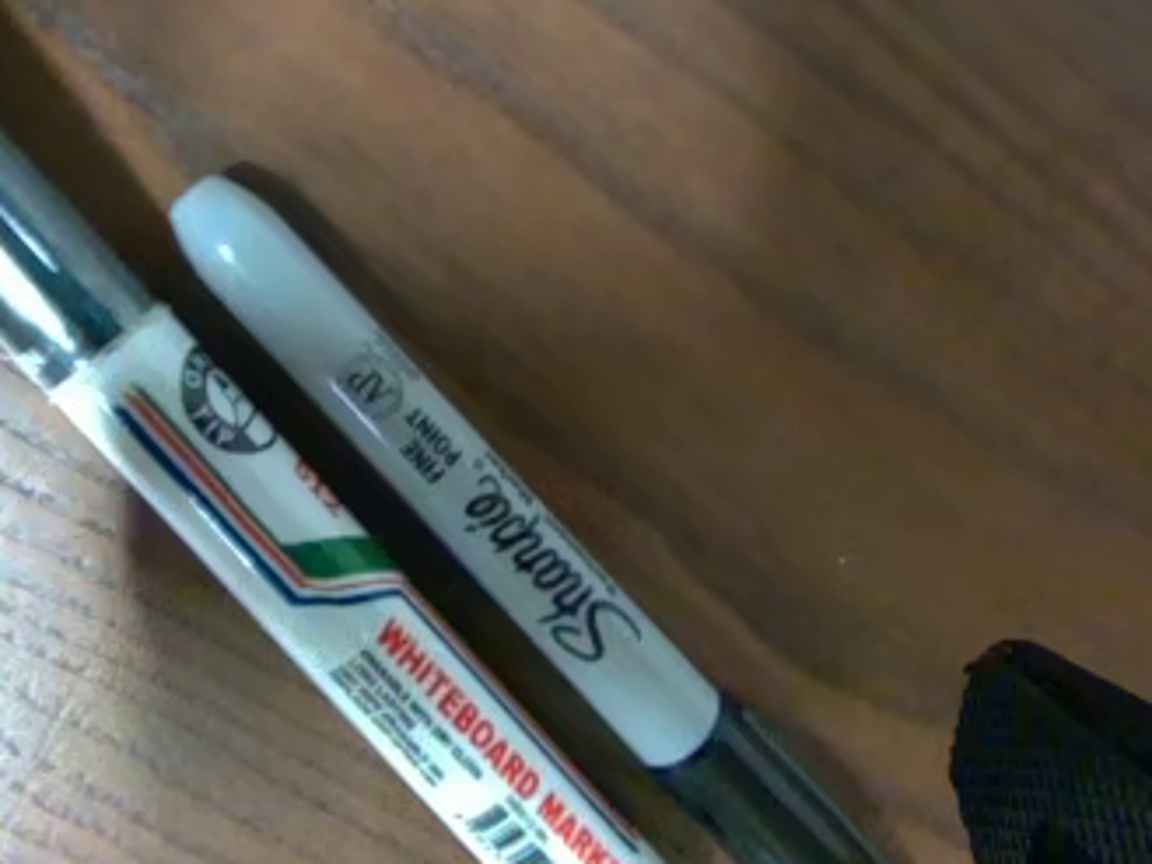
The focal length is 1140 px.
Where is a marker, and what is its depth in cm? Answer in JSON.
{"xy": [688, 729], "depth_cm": 13.3}
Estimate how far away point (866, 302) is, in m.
0.145
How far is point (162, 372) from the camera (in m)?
0.115
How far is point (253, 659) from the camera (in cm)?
13.5
